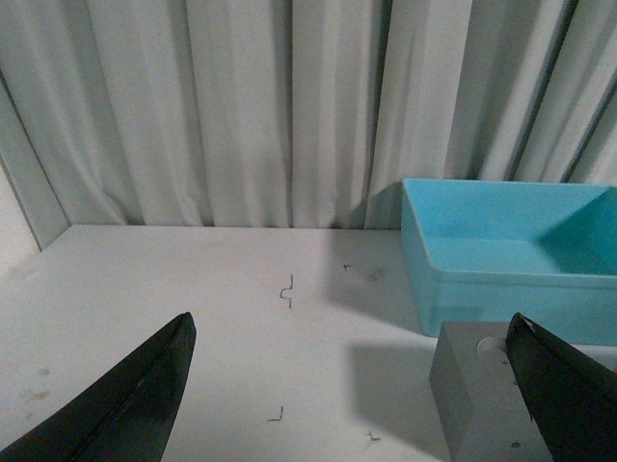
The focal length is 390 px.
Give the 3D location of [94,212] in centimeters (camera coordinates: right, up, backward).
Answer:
(-36.2, 4.1, -64.9)

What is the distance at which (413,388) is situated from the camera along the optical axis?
38.9 centimetres

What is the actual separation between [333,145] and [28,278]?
0.477 meters

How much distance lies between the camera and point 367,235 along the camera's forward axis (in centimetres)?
64.1

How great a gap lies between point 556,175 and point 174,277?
0.593 metres

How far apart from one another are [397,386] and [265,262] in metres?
0.266

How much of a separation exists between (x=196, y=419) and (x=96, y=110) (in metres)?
0.451

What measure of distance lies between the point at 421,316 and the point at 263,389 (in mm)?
197

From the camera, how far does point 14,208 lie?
55.5cm

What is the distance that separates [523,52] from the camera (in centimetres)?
49.2

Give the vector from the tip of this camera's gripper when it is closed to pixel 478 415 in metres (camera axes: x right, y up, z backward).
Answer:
(0.117, -0.111, -0.180)

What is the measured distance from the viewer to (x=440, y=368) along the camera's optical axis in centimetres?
36.1

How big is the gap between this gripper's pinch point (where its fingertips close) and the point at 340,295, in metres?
0.415

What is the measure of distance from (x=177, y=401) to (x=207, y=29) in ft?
1.623

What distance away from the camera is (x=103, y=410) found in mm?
66

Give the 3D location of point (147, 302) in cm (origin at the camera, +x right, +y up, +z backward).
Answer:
(-21.1, -8.7, -50.2)

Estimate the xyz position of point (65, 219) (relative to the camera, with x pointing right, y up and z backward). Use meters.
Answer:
(-0.416, 0.029, -0.653)

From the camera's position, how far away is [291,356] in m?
0.426

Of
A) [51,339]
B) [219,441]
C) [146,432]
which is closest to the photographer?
[146,432]

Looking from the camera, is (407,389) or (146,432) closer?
(146,432)

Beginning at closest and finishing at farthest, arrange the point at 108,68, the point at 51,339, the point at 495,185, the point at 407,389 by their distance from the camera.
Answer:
the point at 407,389 → the point at 51,339 → the point at 108,68 → the point at 495,185

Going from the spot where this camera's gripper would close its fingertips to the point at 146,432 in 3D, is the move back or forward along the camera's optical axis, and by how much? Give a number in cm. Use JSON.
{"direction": "back", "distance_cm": 2.5}

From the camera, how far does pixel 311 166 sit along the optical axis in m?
0.585

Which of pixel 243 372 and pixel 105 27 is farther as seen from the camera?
pixel 105 27

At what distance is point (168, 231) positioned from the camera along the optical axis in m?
0.652

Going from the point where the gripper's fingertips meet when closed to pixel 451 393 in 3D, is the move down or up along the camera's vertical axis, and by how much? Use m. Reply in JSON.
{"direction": "down", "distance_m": 0.113}

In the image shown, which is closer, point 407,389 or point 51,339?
point 407,389
